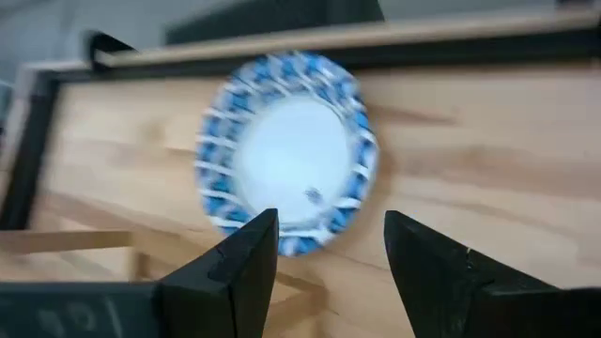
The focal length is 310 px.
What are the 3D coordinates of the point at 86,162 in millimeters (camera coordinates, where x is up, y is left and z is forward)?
(12, 353, 486)

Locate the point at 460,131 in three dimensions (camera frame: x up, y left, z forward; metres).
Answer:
(0.030, -0.119, 0.234)

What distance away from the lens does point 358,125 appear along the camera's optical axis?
240 mm

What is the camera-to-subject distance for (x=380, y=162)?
0.259 metres

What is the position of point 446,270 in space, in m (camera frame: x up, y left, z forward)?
(-0.022, -0.031, 0.067)

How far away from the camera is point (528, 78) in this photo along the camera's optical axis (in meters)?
0.219

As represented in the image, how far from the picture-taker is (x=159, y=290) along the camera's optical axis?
0.116 feet

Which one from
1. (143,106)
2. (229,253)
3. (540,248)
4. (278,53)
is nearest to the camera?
(229,253)

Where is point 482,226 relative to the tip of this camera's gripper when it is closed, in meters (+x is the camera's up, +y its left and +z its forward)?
(-0.022, -0.115, 0.108)

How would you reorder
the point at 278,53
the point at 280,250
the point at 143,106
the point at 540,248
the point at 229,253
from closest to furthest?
the point at 229,253, the point at 540,248, the point at 280,250, the point at 278,53, the point at 143,106

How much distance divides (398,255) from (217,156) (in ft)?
0.836

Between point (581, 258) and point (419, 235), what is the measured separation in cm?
18.3

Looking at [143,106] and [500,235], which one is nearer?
[500,235]

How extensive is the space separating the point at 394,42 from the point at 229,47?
189 mm

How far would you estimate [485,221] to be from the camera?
0.711ft

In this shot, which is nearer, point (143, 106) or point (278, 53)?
point (278, 53)

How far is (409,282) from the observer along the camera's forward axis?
8.4 centimetres

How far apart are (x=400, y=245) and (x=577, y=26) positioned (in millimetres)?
216

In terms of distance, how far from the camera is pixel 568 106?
20.5cm

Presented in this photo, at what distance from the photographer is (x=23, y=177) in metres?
0.547

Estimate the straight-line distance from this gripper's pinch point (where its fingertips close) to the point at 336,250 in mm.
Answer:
166

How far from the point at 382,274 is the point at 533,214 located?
114 millimetres

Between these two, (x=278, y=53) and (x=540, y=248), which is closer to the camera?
(x=540, y=248)

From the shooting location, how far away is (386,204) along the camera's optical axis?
25.1cm

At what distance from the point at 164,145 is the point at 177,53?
122 mm

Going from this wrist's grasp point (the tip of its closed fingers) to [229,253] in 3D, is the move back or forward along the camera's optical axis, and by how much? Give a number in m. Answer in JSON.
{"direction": "back", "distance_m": 0.038}

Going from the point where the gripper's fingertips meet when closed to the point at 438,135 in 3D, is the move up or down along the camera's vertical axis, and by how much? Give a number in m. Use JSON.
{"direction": "up", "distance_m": 0.046}
